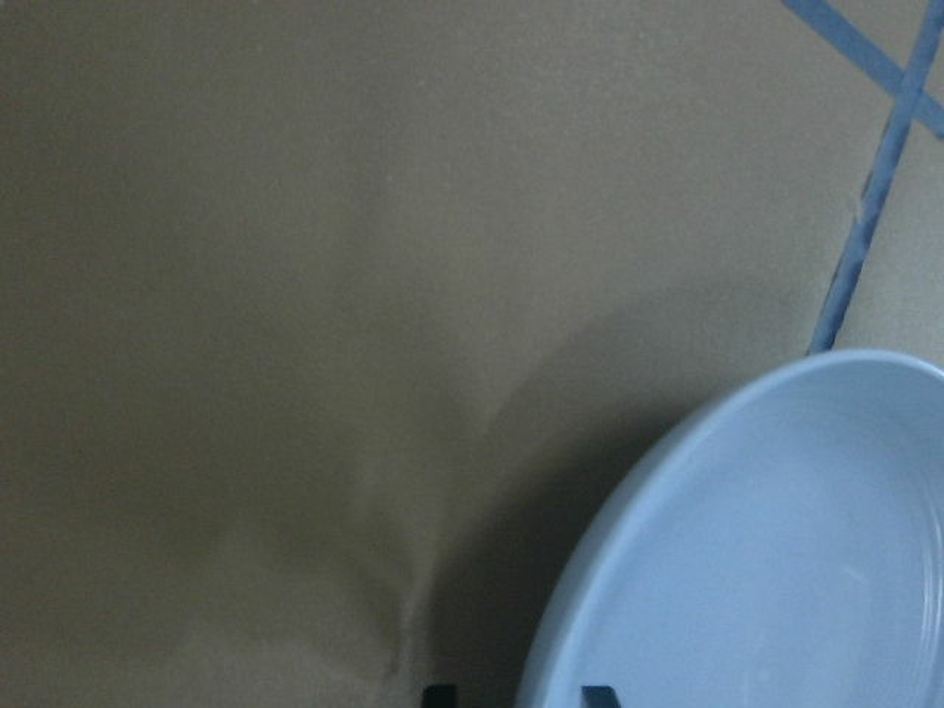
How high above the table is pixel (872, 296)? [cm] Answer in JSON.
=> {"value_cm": 0.0}
